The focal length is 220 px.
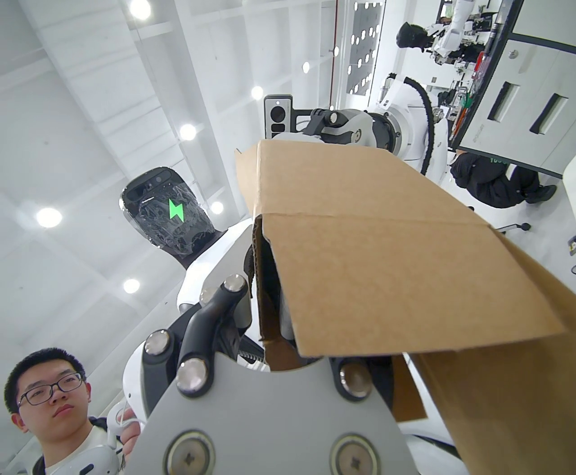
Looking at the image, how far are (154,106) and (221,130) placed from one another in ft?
3.581

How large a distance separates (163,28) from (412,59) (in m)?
5.017

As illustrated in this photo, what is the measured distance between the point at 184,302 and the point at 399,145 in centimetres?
41.5

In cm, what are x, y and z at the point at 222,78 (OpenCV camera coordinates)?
(-93.1, -264.9, 362.4)

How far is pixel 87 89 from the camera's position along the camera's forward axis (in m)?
2.744

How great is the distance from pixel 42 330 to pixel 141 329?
1407 mm

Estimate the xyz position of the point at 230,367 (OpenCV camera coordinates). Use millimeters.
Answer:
(-14, 39, 62)

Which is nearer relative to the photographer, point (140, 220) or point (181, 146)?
point (140, 220)

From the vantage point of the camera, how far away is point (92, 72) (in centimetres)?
270.7

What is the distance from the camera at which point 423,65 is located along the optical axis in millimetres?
4389

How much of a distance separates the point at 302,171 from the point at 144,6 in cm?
464.9

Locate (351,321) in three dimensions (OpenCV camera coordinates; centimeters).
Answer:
(2.1, 2.6, 6.1)

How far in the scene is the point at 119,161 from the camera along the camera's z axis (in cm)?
326.0

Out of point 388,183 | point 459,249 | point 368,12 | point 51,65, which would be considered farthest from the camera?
point 368,12

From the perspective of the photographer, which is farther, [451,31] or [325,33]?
[325,33]

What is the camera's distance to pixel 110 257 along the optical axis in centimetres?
350.2

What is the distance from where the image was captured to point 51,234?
9.545 feet

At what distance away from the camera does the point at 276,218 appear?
8.7cm

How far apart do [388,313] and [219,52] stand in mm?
4635

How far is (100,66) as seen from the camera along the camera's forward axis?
274.5 centimetres

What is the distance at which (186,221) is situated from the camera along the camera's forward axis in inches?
19.43

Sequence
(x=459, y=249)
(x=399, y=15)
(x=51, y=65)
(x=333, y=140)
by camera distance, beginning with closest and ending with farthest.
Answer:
(x=459, y=249) < (x=333, y=140) < (x=51, y=65) < (x=399, y=15)

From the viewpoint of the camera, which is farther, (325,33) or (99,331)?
(325,33)
